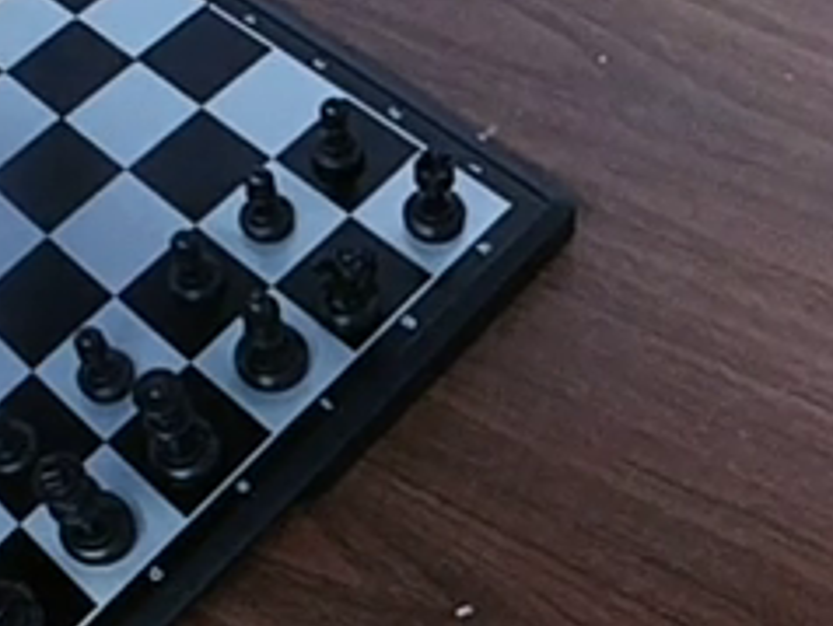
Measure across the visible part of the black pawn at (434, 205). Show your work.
True size ≈ 2.6 cm
Opposite edges: (434, 152), (434, 243)
Size in the image = 243 - 152 = 91 px
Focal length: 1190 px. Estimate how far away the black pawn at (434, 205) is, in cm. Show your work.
Distance from the camera = focal length × true size / size in the image = 1190 × 2.6 / 91 = 34.0 cm
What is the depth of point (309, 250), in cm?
33.2
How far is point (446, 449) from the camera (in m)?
0.318
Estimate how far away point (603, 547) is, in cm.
30.2
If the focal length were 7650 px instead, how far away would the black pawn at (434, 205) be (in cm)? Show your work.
Distance from the camera = focal length × true size / size in the image = 7650 × 2.6 / 91 = 218.6 cm
